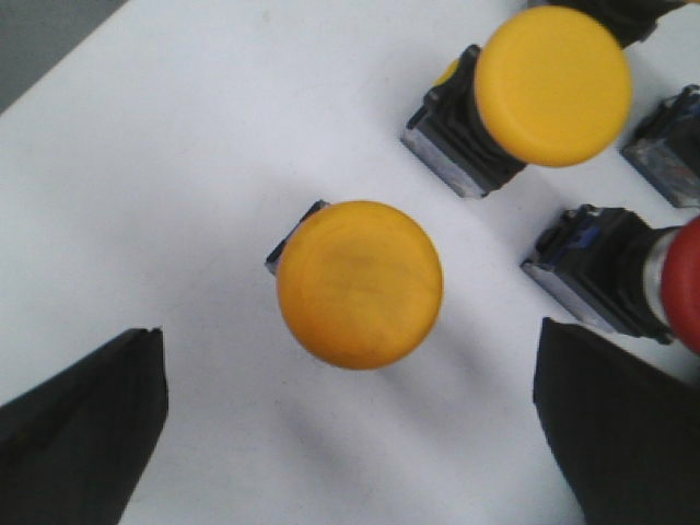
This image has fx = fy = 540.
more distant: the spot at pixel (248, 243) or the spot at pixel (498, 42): The spot at pixel (248, 243).
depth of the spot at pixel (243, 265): 190 millimetres.
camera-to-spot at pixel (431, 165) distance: 195 millimetres.
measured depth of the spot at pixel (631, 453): 85 millimetres.
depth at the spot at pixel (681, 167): 191 millimetres.
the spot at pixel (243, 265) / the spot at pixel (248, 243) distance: 8 millimetres.
